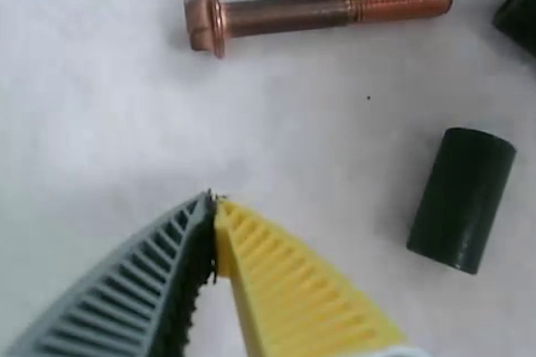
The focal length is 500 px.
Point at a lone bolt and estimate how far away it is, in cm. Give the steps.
Pixel: (319, 16)
Opposite edges: (186, 21), (414, 19)
Size in pixels = √((414 - 186)² + (21 - 19)²) = 228 px
Real size ≈ 6.4 cm
Depth = focal length · real size / size in pixels = 500 · 6.4 / 228 = 14.0 cm
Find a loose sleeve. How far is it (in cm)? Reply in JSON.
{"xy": [462, 198], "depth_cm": 12.5}
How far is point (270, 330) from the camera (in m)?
0.088
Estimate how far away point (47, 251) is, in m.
0.140
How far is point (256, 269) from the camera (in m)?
0.104
